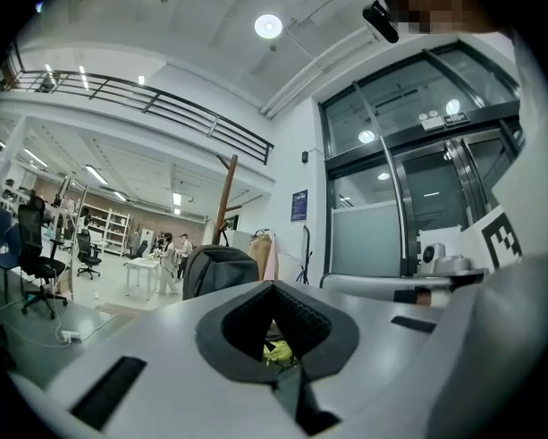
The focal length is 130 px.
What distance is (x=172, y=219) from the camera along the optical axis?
206.97 inches

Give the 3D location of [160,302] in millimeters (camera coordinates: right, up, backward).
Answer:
(-2362, -1769, -2059)

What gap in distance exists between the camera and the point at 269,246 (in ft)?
5.834

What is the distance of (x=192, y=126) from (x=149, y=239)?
5038 mm

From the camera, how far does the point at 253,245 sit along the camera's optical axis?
1681 mm

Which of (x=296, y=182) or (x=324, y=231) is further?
(x=296, y=182)

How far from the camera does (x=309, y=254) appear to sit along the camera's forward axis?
1.188m

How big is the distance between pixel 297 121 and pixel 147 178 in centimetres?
408.8

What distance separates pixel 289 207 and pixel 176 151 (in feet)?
6.501

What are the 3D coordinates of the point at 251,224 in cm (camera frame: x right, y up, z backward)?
(-51.3, -12.5, -306.8)

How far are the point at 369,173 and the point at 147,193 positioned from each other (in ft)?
20.655

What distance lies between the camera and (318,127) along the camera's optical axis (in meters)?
2.200

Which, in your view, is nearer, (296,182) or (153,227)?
(296,182)

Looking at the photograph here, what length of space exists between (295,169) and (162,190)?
162.03 inches

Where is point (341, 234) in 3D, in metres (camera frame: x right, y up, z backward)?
(0.943, -0.217, -1.789)

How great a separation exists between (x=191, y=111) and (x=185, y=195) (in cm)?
204.5

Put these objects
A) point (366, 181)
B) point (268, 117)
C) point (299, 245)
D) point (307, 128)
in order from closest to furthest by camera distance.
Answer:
point (299, 245), point (366, 181), point (307, 128), point (268, 117)

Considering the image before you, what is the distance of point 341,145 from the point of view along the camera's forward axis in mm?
2038

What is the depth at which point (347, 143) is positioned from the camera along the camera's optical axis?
76.83 inches

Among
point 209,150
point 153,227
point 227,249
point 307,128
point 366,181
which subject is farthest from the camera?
point 153,227

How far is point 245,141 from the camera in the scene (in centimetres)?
267.4

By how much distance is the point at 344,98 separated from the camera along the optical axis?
2074mm

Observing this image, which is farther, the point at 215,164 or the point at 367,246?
the point at 215,164
